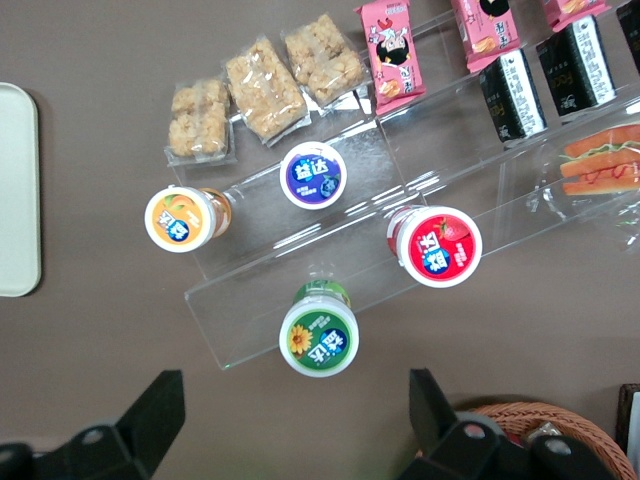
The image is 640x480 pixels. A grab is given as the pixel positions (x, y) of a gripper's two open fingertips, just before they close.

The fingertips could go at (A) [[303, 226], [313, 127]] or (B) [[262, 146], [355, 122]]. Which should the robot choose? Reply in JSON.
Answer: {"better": "A", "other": "slips"}

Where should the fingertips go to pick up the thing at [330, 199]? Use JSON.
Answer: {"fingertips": [[279, 202], [349, 153]]}

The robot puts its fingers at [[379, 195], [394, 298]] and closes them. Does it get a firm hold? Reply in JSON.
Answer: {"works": false, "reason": "slips"}

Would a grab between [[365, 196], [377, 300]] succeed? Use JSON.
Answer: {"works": false, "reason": "slips"}

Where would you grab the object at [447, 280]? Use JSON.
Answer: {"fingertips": [[407, 288], [451, 195]]}

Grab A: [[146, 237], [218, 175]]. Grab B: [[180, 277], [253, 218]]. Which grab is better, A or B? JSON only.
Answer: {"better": "A", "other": "slips"}

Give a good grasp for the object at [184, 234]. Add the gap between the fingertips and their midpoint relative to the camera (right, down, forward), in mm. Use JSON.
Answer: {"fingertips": [[183, 176], [198, 259]], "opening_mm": 75, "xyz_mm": [-121, -20, 348]}

